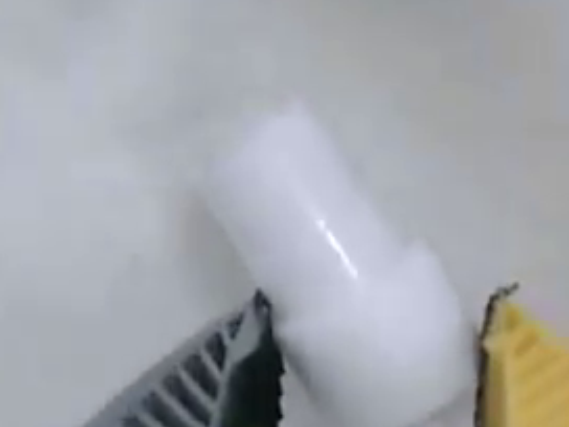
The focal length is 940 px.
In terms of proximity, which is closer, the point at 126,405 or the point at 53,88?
the point at 126,405

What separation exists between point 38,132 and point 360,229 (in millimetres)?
52

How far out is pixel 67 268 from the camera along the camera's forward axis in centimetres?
14.5

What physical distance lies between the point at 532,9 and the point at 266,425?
0.07 m

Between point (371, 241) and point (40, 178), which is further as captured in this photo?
point (40, 178)

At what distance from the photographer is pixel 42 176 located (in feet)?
0.47

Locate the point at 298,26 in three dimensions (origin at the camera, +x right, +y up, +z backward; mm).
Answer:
(2, 27, -134)

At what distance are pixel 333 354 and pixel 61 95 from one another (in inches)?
2.22

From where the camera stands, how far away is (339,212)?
0.391 ft

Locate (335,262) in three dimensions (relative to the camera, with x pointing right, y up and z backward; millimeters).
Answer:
(6, -6, -117)

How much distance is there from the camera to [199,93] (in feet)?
0.45

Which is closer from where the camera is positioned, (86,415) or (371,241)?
(371,241)

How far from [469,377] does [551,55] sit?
47mm

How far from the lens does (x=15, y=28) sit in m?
0.14

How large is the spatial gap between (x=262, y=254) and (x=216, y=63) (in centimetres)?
3.2

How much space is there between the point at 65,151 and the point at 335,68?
41 millimetres

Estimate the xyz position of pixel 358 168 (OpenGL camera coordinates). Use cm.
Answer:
(1.1, 0.7, -13.7)

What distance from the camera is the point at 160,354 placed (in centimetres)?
14.5

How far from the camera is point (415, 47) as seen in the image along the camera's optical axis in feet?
0.43

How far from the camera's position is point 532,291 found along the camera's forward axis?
137 mm

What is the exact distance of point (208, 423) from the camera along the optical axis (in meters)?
0.10
